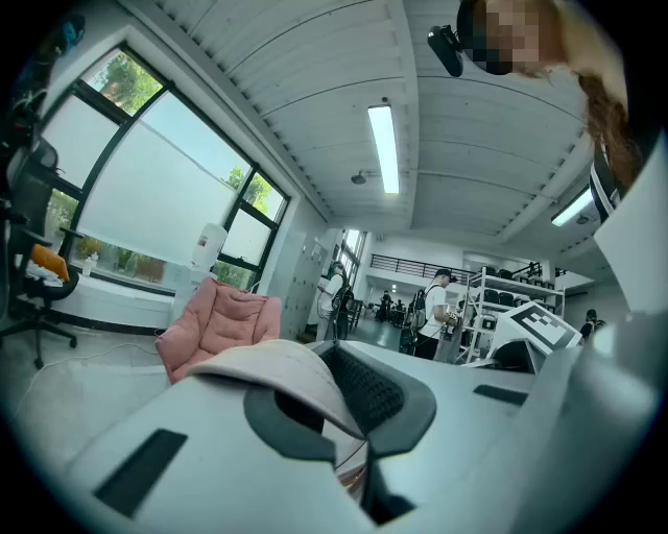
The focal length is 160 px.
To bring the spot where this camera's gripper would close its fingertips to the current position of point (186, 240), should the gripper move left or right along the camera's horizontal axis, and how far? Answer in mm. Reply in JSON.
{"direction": "left", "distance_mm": 1863}

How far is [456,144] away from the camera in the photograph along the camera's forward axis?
4.196 ft

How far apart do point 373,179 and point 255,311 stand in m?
2.528

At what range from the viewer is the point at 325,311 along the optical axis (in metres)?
2.465

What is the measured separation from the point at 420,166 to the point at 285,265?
2553 mm

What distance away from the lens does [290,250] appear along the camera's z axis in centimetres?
267.0

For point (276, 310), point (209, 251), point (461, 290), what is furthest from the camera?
point (461, 290)

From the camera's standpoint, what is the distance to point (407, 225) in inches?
124.44

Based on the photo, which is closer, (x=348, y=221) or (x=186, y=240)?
(x=186, y=240)

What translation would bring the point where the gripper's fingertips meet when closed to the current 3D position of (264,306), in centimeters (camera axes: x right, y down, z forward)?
(-55.8, 30.8, 110.7)

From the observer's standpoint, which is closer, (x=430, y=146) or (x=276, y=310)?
(x=276, y=310)

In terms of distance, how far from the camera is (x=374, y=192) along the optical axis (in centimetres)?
273.9

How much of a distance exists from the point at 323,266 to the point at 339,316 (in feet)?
4.067

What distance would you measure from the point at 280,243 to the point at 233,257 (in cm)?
85.5

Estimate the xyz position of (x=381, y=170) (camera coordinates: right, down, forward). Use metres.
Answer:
(0.601, -1.112, 1.716)

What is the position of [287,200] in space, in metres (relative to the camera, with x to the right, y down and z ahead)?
(-0.903, -1.257, 3.056)

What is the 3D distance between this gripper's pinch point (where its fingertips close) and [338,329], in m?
2.455

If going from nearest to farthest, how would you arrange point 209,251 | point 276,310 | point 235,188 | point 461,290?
point 276,310 → point 209,251 → point 235,188 → point 461,290

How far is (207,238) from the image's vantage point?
1400 millimetres

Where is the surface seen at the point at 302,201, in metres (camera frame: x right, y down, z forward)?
(-0.597, -1.221, 3.053)

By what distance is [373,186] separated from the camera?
257.9cm

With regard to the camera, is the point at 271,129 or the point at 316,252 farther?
the point at 316,252

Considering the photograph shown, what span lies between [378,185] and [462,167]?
1339 mm

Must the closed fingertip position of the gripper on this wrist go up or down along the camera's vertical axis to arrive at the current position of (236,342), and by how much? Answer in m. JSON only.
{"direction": "down", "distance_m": 0.522}

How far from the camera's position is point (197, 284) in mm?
1313

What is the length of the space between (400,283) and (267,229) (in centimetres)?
382.7

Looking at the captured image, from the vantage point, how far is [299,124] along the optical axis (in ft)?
5.559
